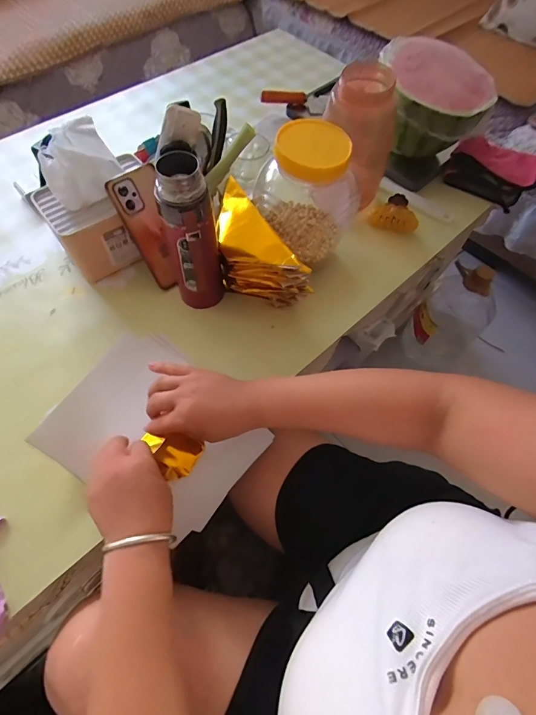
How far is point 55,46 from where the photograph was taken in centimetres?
105.5

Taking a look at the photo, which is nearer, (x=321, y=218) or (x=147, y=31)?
(x=321, y=218)

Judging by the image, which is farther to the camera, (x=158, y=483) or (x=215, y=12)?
(x=215, y=12)

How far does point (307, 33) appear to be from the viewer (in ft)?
3.985

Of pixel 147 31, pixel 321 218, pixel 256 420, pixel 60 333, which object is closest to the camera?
pixel 256 420

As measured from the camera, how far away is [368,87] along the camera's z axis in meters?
0.533

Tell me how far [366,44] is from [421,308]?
842mm

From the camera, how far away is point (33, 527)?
42.4 cm

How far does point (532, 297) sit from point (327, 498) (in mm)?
1073

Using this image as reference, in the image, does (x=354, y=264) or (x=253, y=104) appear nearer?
(x=354, y=264)

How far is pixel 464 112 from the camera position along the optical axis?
0.593m

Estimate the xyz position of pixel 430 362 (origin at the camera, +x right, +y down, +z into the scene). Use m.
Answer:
(0.463, 0.015, 1.054)

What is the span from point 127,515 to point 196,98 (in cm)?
86.8

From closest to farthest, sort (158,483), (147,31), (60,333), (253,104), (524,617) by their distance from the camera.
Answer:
1. (524,617)
2. (158,483)
3. (60,333)
4. (253,104)
5. (147,31)

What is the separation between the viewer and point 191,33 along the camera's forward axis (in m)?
1.270

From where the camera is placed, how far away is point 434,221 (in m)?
0.663

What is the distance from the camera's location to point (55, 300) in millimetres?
571

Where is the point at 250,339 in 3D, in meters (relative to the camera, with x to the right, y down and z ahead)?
(-0.026, -0.027, 0.549)

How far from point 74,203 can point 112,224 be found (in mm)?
61

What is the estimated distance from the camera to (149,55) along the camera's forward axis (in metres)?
1.193

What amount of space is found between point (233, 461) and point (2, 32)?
148.6cm

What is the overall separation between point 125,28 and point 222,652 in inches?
60.81

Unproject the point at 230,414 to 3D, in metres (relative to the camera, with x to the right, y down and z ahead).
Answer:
(-0.042, 0.063, 0.410)
